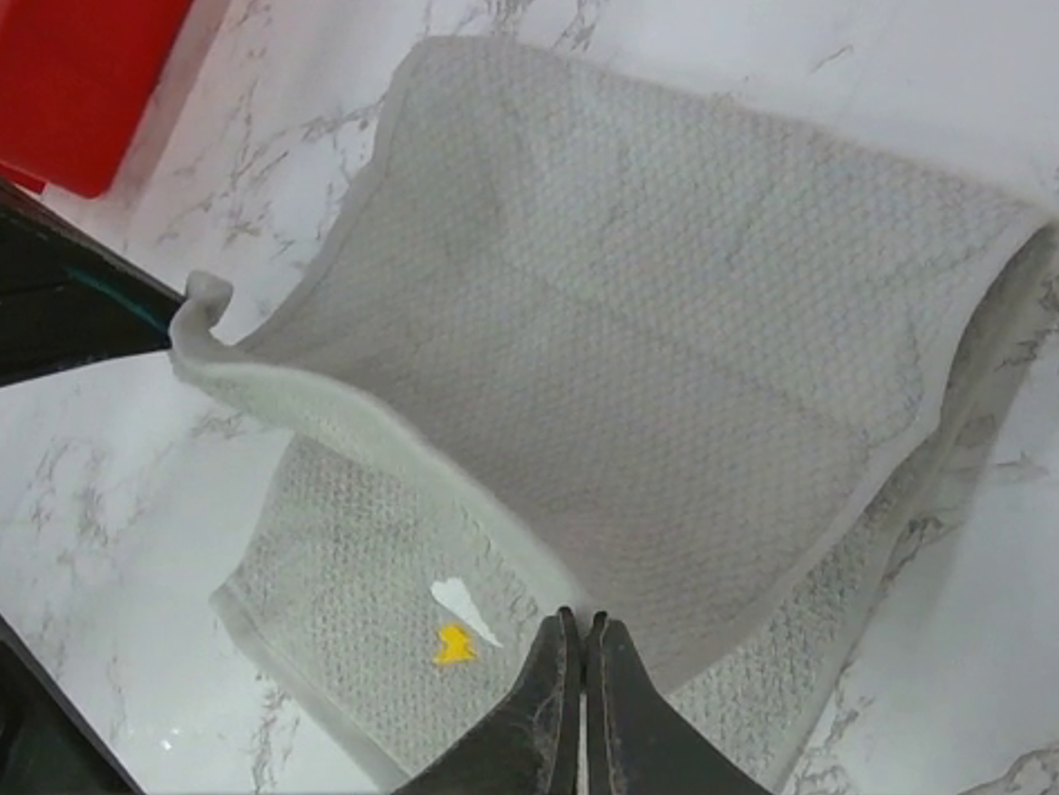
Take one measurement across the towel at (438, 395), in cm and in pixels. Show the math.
Physical size ≈ 23.0 cm
Edges: (183, 308), (886, 548)
Apparent size = √((886 − 183)² + (548 − 308)²) = 743 px
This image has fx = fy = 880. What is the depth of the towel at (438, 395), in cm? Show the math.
Distance from the camera = focal length × physical size / apparent size = 880 × 23.0 / 743 = 27.2 cm
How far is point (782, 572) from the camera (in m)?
0.236
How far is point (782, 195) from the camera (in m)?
0.259
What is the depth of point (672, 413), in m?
0.265
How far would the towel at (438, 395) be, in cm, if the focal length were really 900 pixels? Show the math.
Distance from the camera = focal length × physical size / apparent size = 900 × 23.0 / 743 = 27.9 cm
